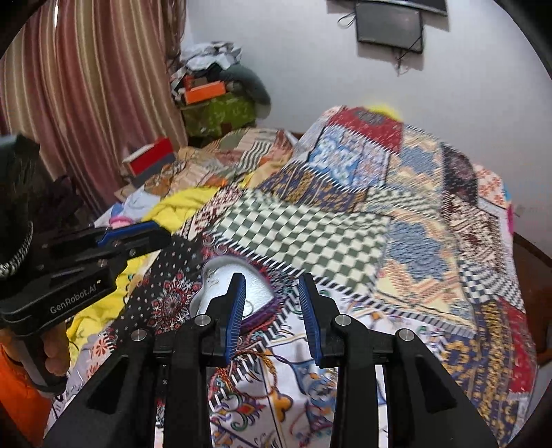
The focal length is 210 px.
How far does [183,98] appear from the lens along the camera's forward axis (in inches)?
50.32

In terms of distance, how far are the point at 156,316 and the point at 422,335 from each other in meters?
0.35

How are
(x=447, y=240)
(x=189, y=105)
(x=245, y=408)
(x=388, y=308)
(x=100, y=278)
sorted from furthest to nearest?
(x=189, y=105) → (x=447, y=240) → (x=388, y=308) → (x=245, y=408) → (x=100, y=278)

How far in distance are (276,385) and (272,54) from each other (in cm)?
173.4

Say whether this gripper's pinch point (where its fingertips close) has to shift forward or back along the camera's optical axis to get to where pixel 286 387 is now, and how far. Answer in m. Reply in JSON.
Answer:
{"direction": "forward", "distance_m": 0.044}

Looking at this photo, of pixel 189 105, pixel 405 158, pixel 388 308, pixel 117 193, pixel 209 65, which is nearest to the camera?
pixel 388 308

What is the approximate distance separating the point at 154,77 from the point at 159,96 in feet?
0.59

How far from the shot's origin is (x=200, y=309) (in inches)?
8.91

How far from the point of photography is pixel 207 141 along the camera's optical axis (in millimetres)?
1532

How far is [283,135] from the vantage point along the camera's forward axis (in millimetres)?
933

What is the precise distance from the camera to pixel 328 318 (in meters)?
0.08

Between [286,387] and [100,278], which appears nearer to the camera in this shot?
[100,278]

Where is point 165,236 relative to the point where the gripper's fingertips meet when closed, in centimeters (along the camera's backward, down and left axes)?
(-2.7, -2.9, 8.4)

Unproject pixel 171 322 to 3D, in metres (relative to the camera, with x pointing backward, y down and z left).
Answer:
(-0.237, 0.123, 0.126)

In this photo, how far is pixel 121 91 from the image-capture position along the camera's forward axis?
1075mm

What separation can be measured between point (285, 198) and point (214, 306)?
0.38 meters

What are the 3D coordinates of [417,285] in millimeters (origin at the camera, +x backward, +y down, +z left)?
(-219, 75, -191)

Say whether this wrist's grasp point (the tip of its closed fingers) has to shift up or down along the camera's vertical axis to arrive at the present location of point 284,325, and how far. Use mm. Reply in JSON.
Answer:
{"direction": "down", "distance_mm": 77}

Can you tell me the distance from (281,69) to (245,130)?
27.18 inches

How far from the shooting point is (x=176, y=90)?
1.32m

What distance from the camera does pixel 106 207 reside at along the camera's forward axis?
1.32 metres

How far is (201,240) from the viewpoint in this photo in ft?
1.05

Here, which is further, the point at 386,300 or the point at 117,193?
the point at 117,193

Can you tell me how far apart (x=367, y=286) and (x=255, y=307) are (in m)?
0.13

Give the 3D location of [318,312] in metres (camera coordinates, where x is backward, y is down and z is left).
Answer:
(-0.085, 0.037, -0.022)

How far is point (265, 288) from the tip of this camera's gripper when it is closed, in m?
0.11

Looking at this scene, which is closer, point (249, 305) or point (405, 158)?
point (249, 305)
